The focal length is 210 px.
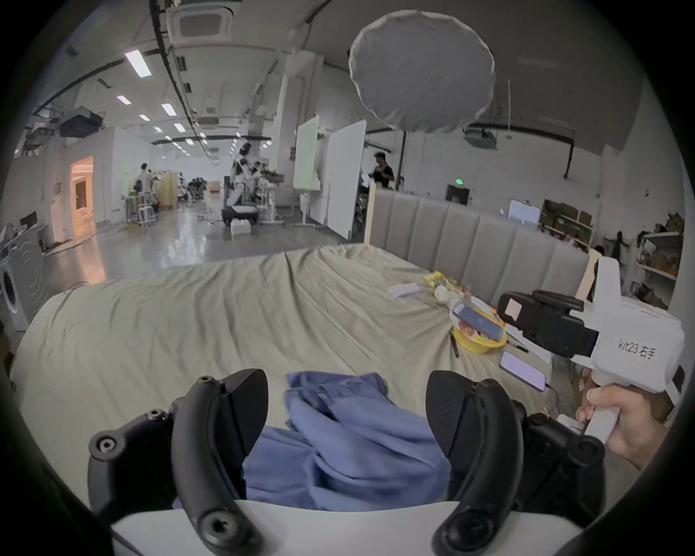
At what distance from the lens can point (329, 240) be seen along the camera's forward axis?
3106 millimetres

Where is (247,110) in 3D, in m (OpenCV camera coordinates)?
(-3.364, -5.672, 4.866)

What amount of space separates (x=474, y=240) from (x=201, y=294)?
1.03 meters

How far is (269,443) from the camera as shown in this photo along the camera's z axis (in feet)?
0.76

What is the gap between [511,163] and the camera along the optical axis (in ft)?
14.63

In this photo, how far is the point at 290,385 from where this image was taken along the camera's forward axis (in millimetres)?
341

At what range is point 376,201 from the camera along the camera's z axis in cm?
115.7

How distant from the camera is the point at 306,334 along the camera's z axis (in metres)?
0.49

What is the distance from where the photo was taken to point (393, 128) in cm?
106.3

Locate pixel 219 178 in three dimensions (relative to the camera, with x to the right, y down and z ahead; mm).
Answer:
(-4263, -3342, 5458)

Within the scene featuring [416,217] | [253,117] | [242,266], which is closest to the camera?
[242,266]

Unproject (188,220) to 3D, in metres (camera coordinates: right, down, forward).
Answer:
(-3.694, -1.354, 3.735)

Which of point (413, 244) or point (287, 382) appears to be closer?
point (287, 382)

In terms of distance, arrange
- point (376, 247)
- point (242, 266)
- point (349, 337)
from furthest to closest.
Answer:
point (376, 247) → point (242, 266) → point (349, 337)

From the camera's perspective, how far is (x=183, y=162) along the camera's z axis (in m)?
4.52

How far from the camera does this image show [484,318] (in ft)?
1.71

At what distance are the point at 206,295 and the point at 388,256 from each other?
2.865 feet

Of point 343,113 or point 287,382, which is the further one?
point 343,113

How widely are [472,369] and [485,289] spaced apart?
0.44 m

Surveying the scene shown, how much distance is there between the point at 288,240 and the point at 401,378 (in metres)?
2.85

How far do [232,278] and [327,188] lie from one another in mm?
3227

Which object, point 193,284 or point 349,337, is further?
point 193,284

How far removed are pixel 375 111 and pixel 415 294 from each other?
109.8cm
